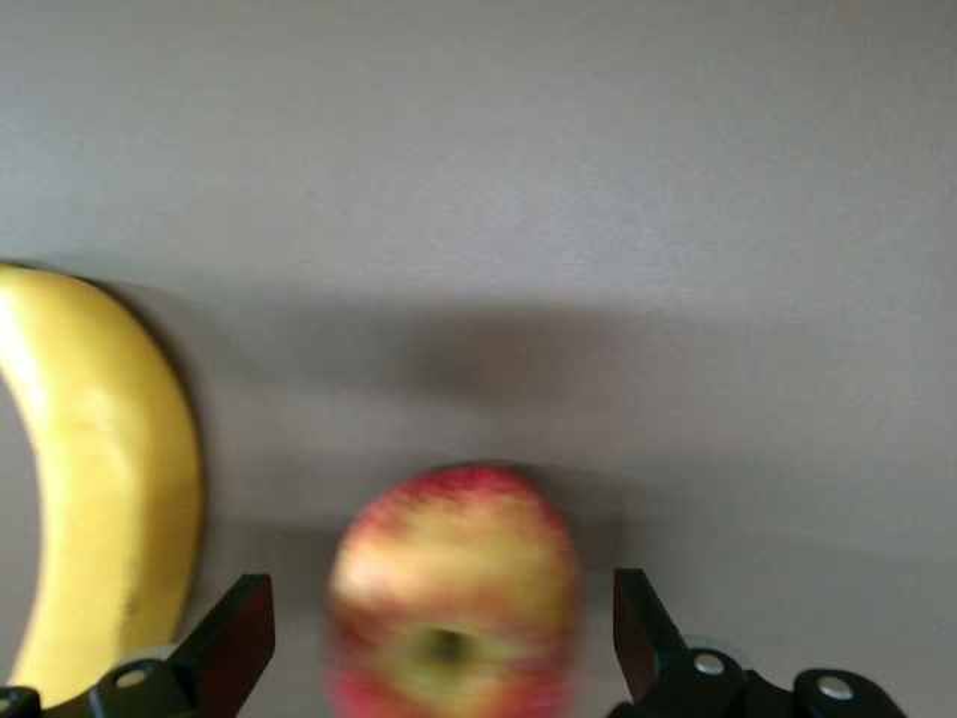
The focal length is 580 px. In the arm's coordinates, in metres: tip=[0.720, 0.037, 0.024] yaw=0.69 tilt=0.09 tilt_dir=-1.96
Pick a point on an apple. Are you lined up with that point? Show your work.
Apple: pixel (456, 575)
Where the gripper would land: (446, 584)
Offset right in the picture ≈ 0.006 m
Offset up in the picture ≈ 0.013 m
Picture right, in the arm's axes = (cos(yaw), sin(yaw)) = (cos(0.69), sin(0.69)) = (0.771, 0.637)
Picture up, in the arm's axes = (-sin(yaw), cos(yaw)) = (-0.637, 0.771)
Move = offset right × picture right + offset up × picture up = 0.006 × (0.771, 0.637) + 0.013 × (-0.637, 0.771) = (-0.004, 0.014) m
Target = tip + move = (0.720, 0.037) + (-0.004, 0.014) = (0.716, 0.051) m
Length of the move = √((-0.004)² + 0.014²) = 0.015 m
Lined up (within 0.02 m)? 0.015 < 0.02, so yes
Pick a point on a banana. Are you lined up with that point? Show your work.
Banana: pixel (100, 403)
Where the gripper would land: (446, 584)
Offset right in the picture ≈ -0.102 m
Offset up in the picture ≈ 0.053 m
Picture right, in the arm's axes = (cos(yaw), sin(yaw)) = (cos(0.69), sin(0.69)) = (0.771, 0.637)
Picture up, in the arm's axes = (-sin(yaw), cos(yaw)) = (-0.637, 0.771)
Move = offset right × picture right + offset up × picture up = -0.102 × (0.771, 0.637) + 0.053 × (-0.637, 0.771) = (-0.112, -0.024) m
Target = tip + move = (0.720, 0.037) + (-0.112, -0.024) = (0.608, 0.013) m
Length of the move = √((-0.112)² + (-0.024)²) = 0.115 m
Lined up (within 0.02 m)? 0.115 ≥ 0.02, so no
